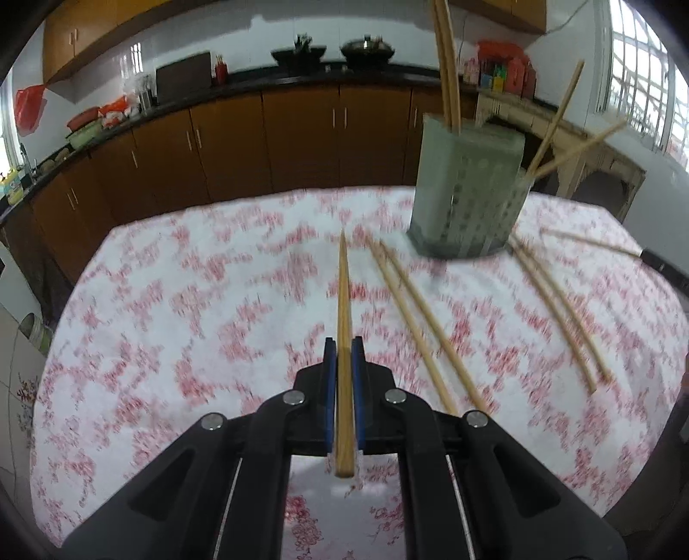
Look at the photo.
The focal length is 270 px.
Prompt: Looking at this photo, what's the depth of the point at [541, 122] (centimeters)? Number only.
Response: 71.5

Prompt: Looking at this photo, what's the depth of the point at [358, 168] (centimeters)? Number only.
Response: 141.3

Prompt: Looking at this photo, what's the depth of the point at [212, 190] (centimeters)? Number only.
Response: 132.8

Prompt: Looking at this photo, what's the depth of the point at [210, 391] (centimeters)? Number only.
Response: 17.8

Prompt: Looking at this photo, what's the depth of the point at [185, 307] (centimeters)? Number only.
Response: 23.5

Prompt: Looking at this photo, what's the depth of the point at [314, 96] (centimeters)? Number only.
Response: 107.2

